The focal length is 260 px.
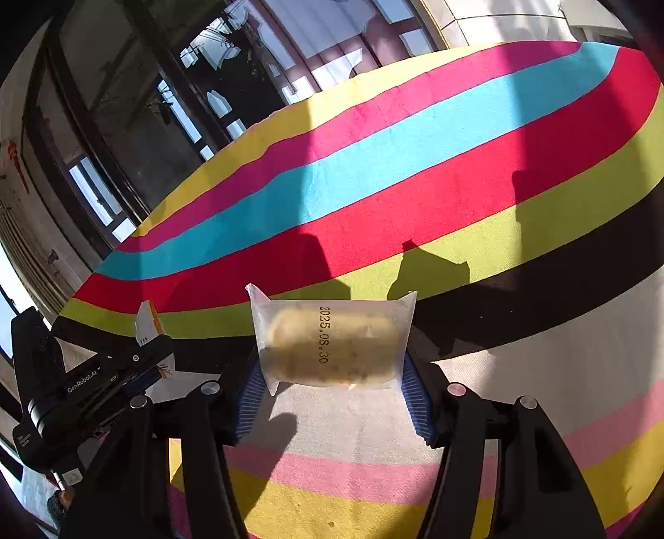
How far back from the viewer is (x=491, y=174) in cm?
15.8

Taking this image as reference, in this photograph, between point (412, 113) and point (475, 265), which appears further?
point (412, 113)

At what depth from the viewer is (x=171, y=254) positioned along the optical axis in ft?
1.200

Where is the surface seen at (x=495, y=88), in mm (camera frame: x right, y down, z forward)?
(151, -175, 154)

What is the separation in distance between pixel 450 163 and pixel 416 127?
0.168 ft

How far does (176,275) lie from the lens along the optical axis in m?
0.351

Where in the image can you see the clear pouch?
(332, 344)

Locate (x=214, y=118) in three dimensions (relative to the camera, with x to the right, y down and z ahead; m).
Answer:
(-0.278, -0.364, 0.466)

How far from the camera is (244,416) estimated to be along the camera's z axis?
73mm

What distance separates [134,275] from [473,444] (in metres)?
0.538

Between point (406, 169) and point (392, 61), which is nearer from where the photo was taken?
point (406, 169)

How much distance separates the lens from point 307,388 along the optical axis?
0.542ft

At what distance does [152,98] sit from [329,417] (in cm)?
257.2

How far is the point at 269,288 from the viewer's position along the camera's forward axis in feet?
0.843

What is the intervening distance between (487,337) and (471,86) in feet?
0.733

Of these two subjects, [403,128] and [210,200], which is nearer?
[403,128]

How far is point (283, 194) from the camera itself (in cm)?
27.0

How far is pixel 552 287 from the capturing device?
0.355 feet
